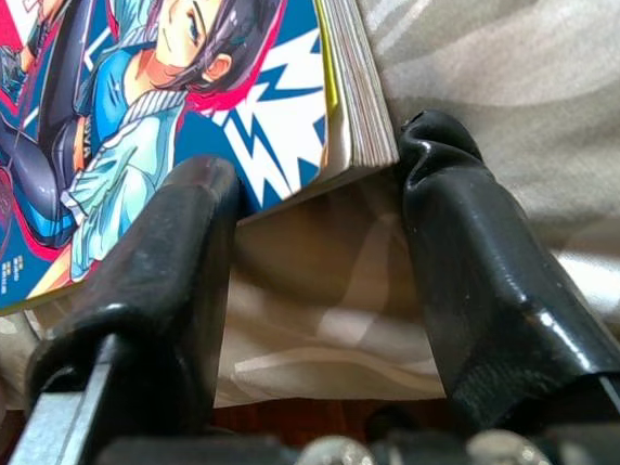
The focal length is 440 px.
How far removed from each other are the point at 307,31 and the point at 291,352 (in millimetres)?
81

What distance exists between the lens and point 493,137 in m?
0.085

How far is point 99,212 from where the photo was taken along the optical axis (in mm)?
136

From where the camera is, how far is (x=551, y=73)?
76 millimetres

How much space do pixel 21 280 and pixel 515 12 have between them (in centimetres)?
17.2

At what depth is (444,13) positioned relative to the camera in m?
0.084

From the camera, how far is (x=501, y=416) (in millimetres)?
62

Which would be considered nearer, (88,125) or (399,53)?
(399,53)

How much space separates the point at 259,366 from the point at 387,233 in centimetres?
5.9

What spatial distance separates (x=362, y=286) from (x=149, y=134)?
0.073 m

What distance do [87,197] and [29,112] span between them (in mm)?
57

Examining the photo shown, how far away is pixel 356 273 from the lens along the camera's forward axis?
0.104 metres

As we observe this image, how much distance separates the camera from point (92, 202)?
13.8cm

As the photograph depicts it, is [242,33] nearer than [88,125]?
Yes

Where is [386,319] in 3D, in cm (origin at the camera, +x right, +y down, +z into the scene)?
(1.8, 2.1, 10.5)

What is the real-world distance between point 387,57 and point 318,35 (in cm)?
1.7

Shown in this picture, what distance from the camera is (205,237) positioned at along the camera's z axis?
0.063m

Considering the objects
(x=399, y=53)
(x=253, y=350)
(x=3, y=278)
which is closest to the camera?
(x=399, y=53)

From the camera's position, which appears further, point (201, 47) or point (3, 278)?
point (3, 278)

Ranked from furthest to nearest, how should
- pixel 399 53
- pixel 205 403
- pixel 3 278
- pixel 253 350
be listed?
pixel 3 278, pixel 253 350, pixel 399 53, pixel 205 403

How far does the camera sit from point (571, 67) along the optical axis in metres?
0.074

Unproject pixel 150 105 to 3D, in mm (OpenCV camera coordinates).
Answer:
(-45, -36, 123)

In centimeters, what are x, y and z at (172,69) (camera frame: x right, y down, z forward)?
(-3.7, -4.4, 11.7)
